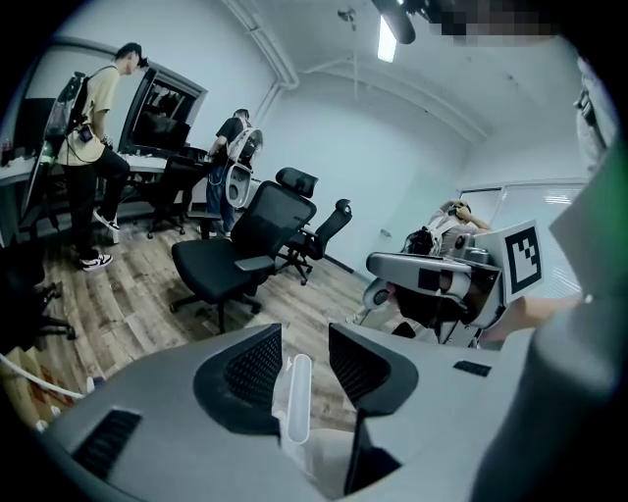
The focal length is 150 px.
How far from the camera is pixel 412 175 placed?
6.838 feet

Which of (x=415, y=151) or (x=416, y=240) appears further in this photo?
(x=415, y=151)

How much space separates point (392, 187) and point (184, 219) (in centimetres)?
329.4

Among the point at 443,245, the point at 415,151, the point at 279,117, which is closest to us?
the point at 443,245

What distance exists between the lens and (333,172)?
7.900 ft

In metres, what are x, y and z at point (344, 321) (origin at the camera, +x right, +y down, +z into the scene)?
(0.372, 0.780, 1.576)

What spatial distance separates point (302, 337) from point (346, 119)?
330.7 centimetres

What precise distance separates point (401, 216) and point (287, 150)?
2.412 metres

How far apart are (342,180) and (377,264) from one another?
2.626m

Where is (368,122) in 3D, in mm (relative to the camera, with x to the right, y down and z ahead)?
(985, -2298, 2002)

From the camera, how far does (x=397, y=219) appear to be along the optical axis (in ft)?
7.655

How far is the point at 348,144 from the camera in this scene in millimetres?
2205

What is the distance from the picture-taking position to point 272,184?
1076 millimetres

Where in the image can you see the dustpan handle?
(297, 396)

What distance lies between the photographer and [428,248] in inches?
38.58

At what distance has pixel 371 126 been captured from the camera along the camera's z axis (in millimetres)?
2021

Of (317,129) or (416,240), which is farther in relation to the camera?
(317,129)

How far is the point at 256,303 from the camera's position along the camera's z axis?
1120 millimetres
